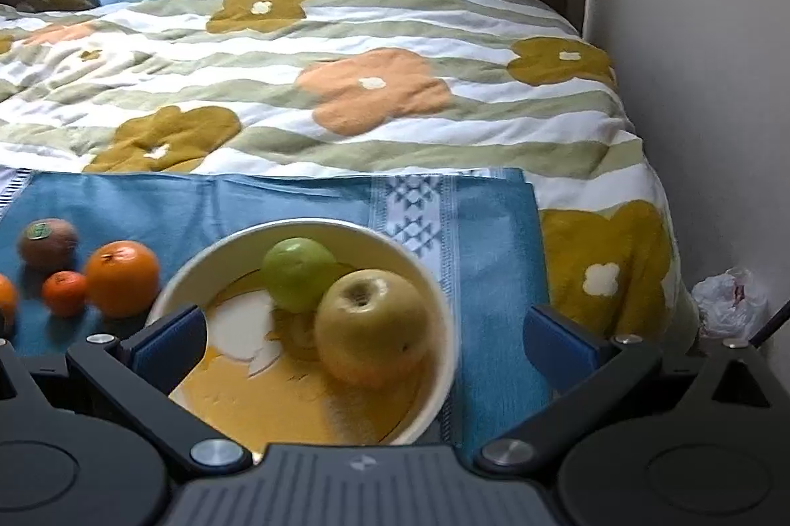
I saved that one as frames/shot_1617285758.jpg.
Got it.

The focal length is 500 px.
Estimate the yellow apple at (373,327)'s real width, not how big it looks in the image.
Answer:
Approximately 7.3cm.
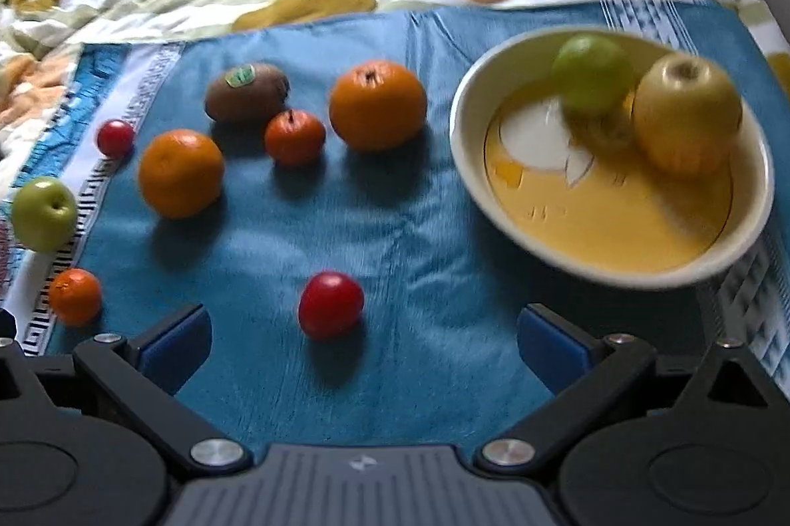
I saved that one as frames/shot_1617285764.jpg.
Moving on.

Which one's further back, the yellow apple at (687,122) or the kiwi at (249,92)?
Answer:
The kiwi.
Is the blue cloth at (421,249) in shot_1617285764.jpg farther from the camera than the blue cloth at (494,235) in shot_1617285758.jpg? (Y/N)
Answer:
N.
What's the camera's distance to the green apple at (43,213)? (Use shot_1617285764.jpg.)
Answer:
Approximately 29.7cm.
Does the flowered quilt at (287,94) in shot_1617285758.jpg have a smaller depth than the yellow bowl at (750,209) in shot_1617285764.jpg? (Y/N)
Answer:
N.
